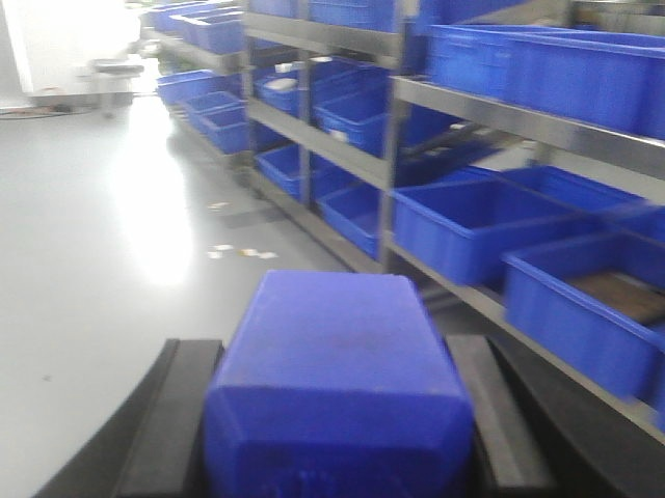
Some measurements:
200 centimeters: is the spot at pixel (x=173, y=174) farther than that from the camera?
yes
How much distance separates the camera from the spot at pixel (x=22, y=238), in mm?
2447 millimeters
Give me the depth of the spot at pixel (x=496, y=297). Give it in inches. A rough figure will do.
53 inches
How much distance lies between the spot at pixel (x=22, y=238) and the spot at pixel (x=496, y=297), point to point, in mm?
2188 millimeters
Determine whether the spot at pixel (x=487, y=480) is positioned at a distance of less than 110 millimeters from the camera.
yes
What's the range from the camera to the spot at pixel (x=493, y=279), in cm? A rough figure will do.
145 centimeters
